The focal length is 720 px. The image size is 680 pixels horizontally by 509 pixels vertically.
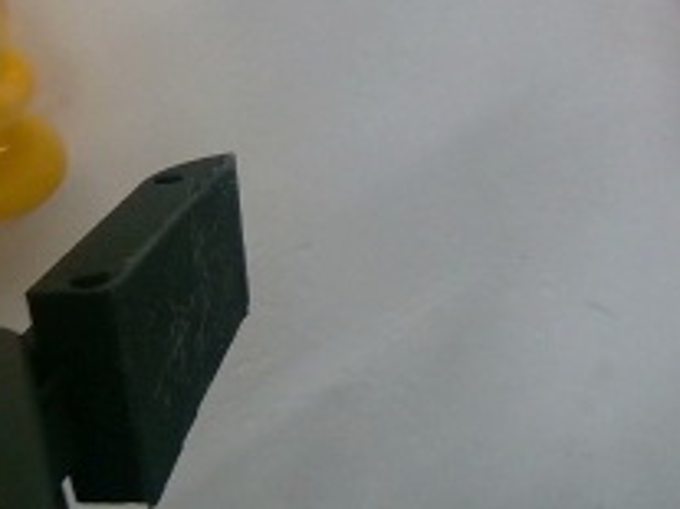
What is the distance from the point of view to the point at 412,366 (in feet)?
0.571

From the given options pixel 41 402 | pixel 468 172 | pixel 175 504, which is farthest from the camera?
pixel 468 172

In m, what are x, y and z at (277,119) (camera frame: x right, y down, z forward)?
(-0.016, -0.036, 0.195)

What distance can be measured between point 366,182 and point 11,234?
87 millimetres

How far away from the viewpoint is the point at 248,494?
0.166 metres

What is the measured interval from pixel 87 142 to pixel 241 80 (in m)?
0.043

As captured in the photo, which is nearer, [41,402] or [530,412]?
[41,402]

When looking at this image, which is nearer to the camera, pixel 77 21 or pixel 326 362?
pixel 326 362

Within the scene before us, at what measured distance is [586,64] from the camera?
200mm

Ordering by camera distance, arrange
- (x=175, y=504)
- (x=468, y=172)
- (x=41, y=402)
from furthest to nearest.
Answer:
1. (x=468, y=172)
2. (x=175, y=504)
3. (x=41, y=402)

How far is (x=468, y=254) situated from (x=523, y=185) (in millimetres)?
26

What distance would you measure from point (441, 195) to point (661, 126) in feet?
0.227

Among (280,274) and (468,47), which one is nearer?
(280,274)

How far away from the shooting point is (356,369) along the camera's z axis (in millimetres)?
174

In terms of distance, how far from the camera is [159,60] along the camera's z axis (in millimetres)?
201

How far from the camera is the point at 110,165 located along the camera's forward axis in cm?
19.1

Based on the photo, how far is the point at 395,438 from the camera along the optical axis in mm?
169

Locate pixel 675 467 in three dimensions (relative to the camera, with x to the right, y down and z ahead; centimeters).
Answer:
(8.1, 5.2, 16.5)

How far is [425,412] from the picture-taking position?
171 mm

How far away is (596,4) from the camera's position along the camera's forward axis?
0.679ft

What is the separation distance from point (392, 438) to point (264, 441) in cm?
2.9

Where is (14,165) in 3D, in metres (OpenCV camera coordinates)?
(-0.075, -0.021, 0.179)

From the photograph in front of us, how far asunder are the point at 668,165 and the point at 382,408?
0.342 ft
